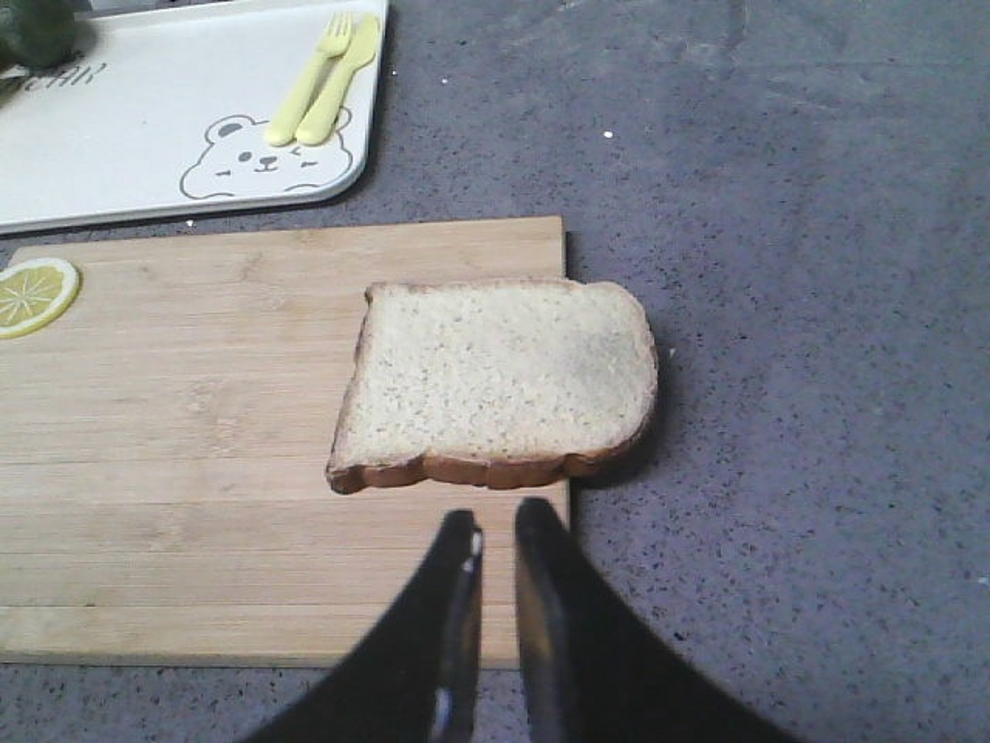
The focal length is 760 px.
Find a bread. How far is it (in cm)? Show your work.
Location: (500, 383)
Opposite edges: (348, 387), (656, 380)
Apparent size = sqrt((656 - 348)^2 + (387 - 380)^2) = 308 px
Actual size: about 13.6 cm
Distance from the camera = focal length * actual size / apparent size = 760 * 13.6 / 308 = 33.6 cm
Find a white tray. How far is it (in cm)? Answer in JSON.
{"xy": [146, 127], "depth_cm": 55.2}
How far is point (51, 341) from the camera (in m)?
0.405
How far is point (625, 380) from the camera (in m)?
0.328
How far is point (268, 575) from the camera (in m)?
0.309
